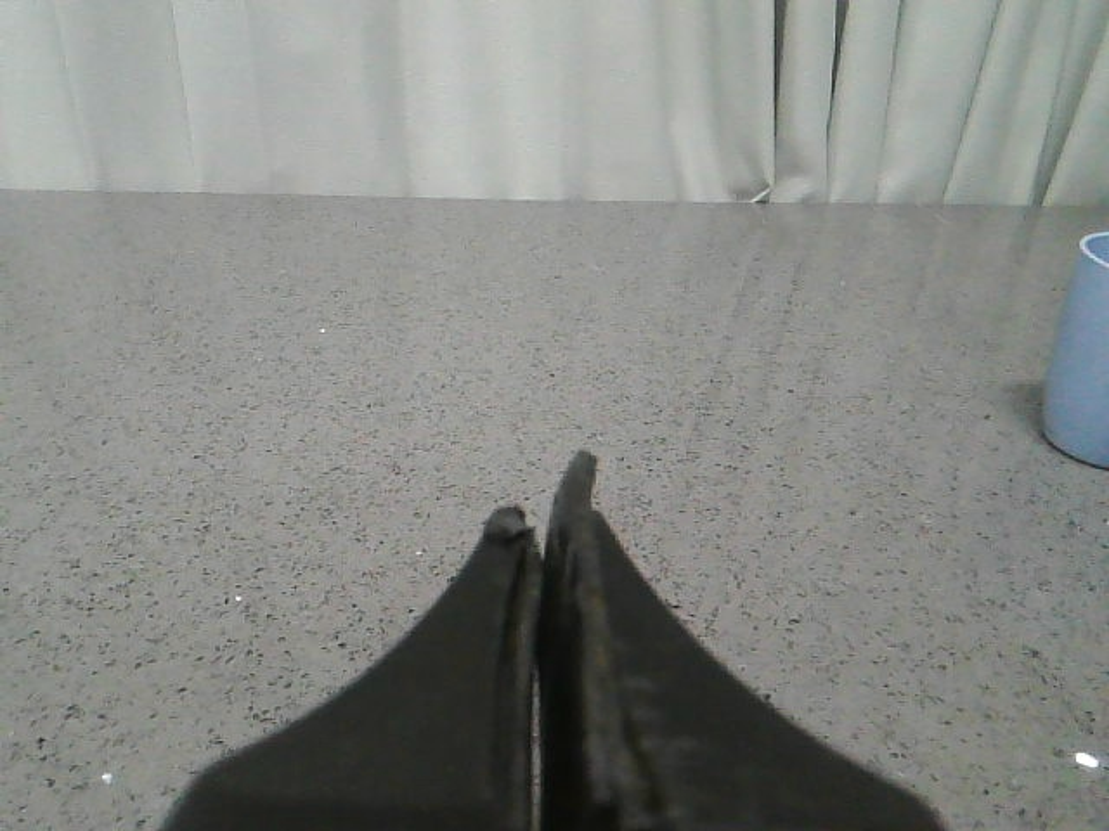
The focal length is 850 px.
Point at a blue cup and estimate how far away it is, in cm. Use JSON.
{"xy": [1076, 388], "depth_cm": 43.6}
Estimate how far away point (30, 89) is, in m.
0.718
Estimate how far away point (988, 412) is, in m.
0.488
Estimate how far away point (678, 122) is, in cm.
78.6
